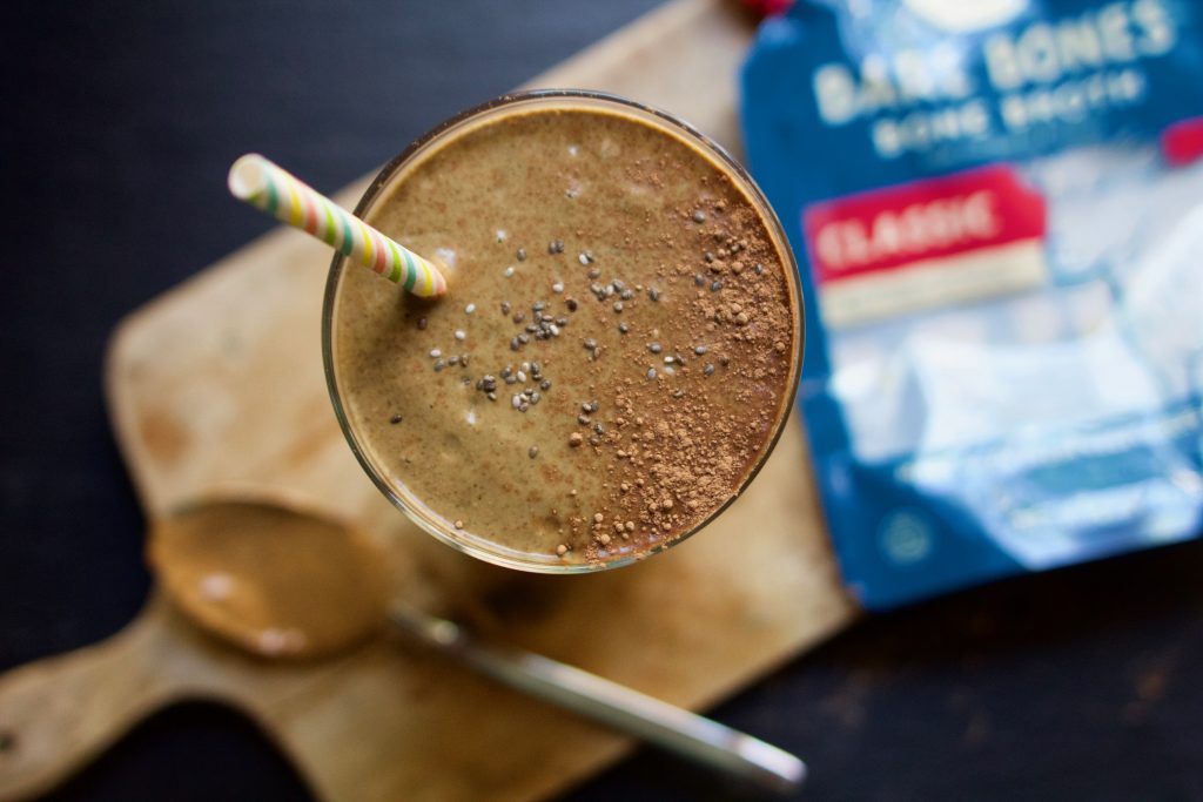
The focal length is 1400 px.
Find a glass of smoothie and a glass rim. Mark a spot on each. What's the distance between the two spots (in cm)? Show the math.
Glass of smoothie: pixel (568, 332), depth ≈ 24.7 cm
Glass rim: pixel (707, 150), depth ≈ 25.0 cm
Difference in the image plane ≈ 4.1 cm
Depth difference = 25.0 - 24.7 = 0.3 cm
Distance = sqrt(difference in the image plane^2 + depth difference^2) = sqrt(4.1^2 + 0.3^2) = 4.1 cm
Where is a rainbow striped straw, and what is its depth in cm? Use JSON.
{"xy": [330, 222], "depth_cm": 21.6}
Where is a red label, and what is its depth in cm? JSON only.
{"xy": [920, 222], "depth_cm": 29.9}
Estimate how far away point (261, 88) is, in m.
0.33
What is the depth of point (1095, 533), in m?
0.29
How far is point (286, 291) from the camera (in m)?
0.30
